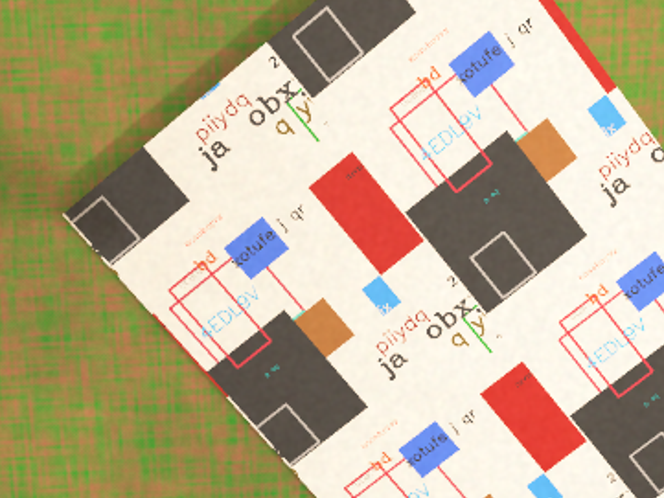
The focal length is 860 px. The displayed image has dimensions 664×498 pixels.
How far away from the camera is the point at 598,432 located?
0.943 feet

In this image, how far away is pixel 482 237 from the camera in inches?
10.59

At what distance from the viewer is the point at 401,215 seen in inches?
10.43

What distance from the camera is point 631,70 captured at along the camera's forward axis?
0.279m

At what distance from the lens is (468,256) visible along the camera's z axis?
270 millimetres

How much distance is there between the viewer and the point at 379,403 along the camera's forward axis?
278mm

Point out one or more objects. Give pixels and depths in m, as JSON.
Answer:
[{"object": "book", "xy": [468, 289], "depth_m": 0.272}]
